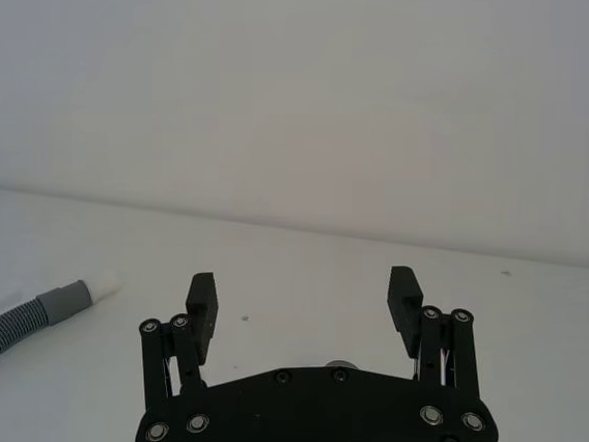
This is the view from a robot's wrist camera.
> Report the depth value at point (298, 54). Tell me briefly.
40.6 cm from the camera.
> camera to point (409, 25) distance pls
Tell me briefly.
Depth: 37.7 cm.
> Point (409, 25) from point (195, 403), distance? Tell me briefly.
roughly 37.6 cm
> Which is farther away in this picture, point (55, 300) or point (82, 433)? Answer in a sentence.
The more distant is point (55, 300).
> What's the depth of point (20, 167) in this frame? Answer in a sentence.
Point (20, 167) sits about 54.5 cm away.
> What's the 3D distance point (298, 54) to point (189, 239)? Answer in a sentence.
They're about 23.3 cm apart.
